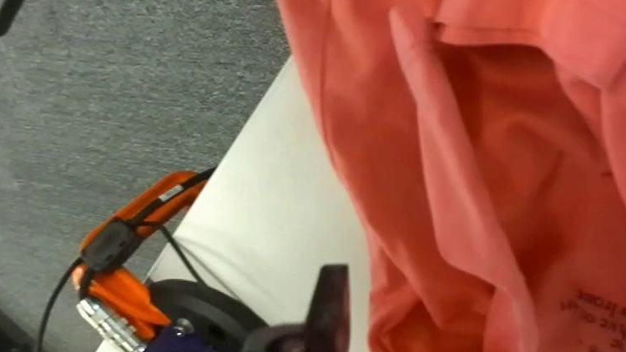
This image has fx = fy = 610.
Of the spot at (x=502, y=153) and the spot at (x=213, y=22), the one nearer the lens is the spot at (x=502, y=153).
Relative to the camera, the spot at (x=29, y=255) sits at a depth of 229 cm.
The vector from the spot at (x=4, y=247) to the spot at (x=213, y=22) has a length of 146 cm.
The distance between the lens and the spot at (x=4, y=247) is 235 cm.
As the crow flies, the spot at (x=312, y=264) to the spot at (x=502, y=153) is 17 cm.
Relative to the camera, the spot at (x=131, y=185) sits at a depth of 178 cm.
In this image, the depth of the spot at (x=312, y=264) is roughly 38 cm.
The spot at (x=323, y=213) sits 36 cm from the camera.
